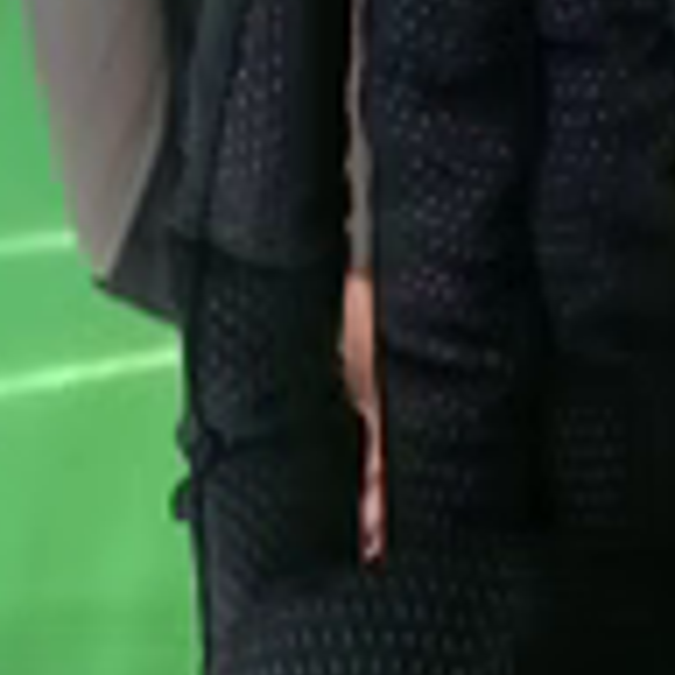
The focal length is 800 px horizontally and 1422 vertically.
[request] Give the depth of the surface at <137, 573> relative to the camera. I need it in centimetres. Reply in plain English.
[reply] Looks like 138 cm.
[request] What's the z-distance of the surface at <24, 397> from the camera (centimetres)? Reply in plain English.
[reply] 130 cm, roughly.
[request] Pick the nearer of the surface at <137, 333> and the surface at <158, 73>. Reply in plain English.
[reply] The surface at <158, 73> sits closer.
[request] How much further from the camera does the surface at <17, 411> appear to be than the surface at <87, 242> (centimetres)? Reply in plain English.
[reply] 51 cm, approximately.
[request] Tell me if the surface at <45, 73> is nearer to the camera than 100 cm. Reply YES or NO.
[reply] YES.
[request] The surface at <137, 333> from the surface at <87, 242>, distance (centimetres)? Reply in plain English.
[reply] Approximately 54 cm.
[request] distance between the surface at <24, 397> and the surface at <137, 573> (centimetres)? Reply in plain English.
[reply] Roughly 23 cm in a straight line.
